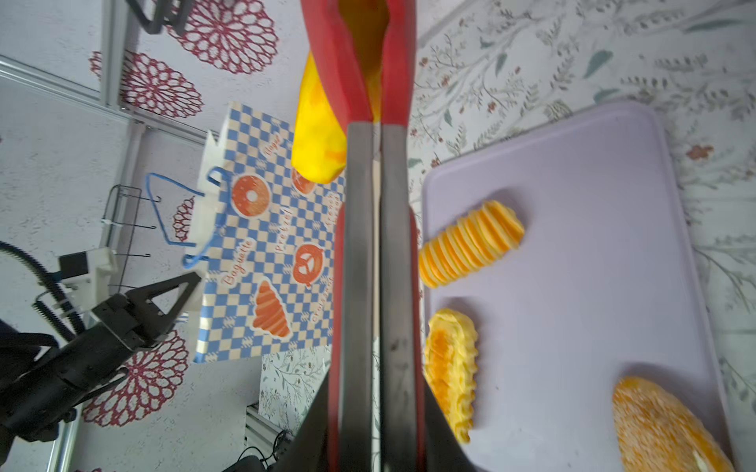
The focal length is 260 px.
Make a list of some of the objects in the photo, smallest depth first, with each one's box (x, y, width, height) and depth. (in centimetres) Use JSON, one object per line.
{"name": "light purple tray", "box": [422, 103, 307, 369], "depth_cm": 26.3}
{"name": "blue checkered paper bag", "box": [195, 103, 150, 260], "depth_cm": 32.1}
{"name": "metal wire rack", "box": [101, 184, 56, 109], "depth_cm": 64.0}

